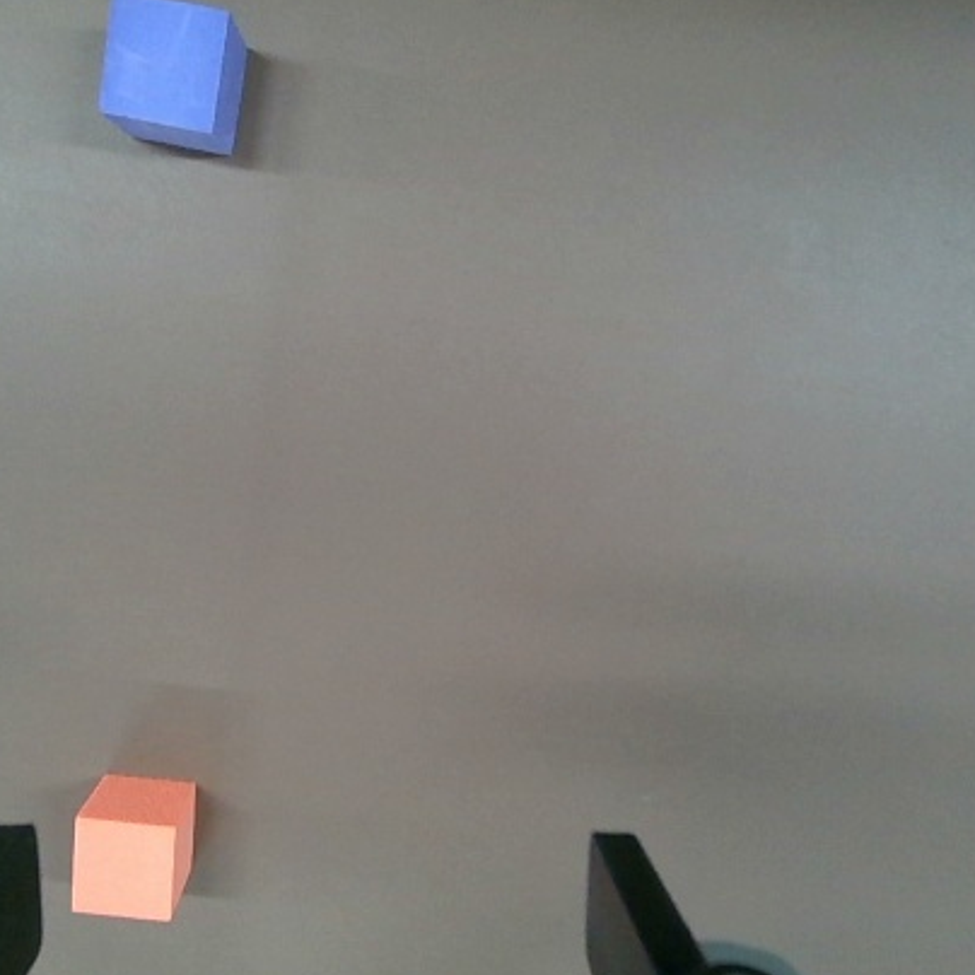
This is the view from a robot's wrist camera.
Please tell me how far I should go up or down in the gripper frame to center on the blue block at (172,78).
Up by 24.2 cm

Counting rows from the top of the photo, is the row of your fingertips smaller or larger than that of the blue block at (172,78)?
Larger

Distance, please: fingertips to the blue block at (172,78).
42.8 cm

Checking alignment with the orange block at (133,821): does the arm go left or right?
Left

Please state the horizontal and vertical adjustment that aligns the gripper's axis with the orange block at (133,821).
Left by 13.6 cm / down by 17.1 cm

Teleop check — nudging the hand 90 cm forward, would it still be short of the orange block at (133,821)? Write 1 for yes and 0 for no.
0

